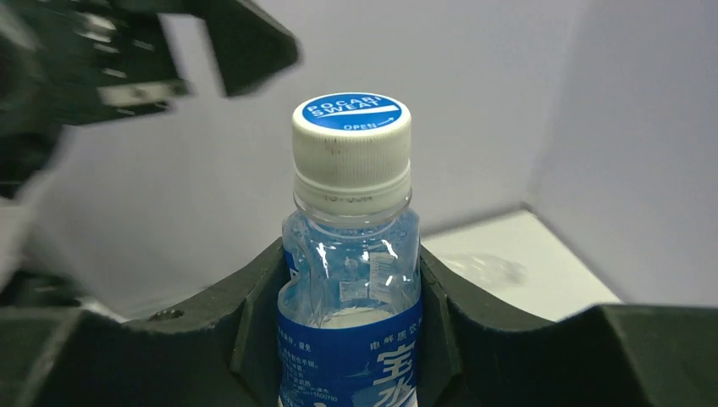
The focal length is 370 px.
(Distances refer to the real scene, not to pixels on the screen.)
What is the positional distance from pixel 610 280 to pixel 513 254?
0.20 m

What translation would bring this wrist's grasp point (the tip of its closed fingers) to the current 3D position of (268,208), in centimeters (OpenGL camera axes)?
(-17.1, 0.8, -58.1)

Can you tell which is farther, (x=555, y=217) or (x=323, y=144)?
(x=555, y=217)

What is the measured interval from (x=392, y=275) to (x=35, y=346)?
0.08 meters

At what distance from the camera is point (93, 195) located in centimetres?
60.7

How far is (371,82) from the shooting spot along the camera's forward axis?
0.63 meters

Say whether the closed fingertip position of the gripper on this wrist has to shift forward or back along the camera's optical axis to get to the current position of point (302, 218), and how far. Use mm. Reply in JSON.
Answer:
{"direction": "back", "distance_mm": 51}

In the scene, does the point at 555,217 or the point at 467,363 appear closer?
the point at 467,363

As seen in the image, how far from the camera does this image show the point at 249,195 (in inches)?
27.53

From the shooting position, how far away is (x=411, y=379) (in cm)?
10.8

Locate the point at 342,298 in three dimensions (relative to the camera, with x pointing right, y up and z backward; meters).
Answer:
(-0.004, -0.024, -0.095)

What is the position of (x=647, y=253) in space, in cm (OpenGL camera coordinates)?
(53.6, -9.2, -66.8)

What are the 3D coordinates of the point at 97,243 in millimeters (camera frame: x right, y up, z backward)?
(-473, -74, -666)

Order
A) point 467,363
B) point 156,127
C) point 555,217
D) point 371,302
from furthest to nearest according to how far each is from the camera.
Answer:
1. point 555,217
2. point 156,127
3. point 371,302
4. point 467,363

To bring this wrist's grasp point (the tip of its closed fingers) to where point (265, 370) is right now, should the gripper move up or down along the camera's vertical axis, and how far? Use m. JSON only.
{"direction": "down", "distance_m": 0.027}

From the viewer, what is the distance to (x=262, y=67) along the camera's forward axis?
18.2 cm

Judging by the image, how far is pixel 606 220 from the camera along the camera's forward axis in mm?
737

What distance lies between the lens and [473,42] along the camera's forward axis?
64.1 centimetres

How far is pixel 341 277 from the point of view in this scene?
0.312ft

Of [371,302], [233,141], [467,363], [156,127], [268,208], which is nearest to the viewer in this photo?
[467,363]

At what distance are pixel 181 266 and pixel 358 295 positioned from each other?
0.76m

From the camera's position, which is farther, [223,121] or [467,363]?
[223,121]

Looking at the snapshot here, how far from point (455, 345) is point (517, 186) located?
3.054 ft

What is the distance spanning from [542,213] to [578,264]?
14.8 cm

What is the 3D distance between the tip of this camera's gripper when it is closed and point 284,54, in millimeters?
95

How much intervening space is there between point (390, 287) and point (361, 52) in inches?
22.15

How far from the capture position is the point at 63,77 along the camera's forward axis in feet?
0.54
